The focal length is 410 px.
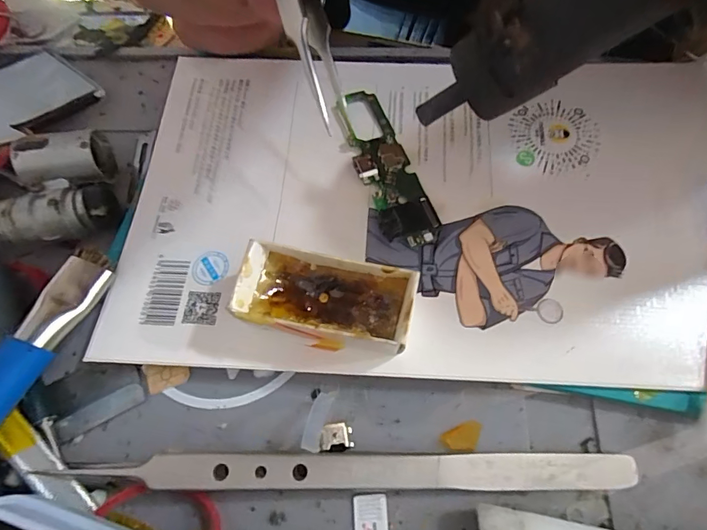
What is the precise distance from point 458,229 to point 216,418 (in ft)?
0.31

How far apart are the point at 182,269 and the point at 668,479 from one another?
0.511 feet

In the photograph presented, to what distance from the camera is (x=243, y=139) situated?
15.4 centimetres

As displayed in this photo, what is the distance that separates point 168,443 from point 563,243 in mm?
135

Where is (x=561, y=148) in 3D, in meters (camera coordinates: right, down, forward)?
(0.073, -0.041, 0.138)

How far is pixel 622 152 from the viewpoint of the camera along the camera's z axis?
13.6 cm

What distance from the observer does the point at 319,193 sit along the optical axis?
5.55 inches

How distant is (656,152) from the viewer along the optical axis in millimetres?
136

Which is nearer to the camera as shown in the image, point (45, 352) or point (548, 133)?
point (45, 352)

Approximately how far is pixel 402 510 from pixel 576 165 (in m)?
0.12

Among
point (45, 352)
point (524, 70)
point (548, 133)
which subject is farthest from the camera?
point (548, 133)

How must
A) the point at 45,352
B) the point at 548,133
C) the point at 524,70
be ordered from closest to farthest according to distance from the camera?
the point at 524,70
the point at 45,352
the point at 548,133

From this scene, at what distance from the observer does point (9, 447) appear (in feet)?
0.37

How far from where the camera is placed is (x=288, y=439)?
0.12 metres

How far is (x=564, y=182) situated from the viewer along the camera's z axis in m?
0.14

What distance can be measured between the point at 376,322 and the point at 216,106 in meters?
0.10

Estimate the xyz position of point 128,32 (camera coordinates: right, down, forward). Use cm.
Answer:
(-10.2, -10.6, 19.5)

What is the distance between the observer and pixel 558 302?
12.1cm

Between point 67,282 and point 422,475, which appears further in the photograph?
point 67,282

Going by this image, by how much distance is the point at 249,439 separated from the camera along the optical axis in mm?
122

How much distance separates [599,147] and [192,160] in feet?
0.47

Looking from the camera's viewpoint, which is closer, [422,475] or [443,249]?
[422,475]

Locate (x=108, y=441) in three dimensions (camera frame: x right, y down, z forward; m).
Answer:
(-0.071, 0.052, 0.125)
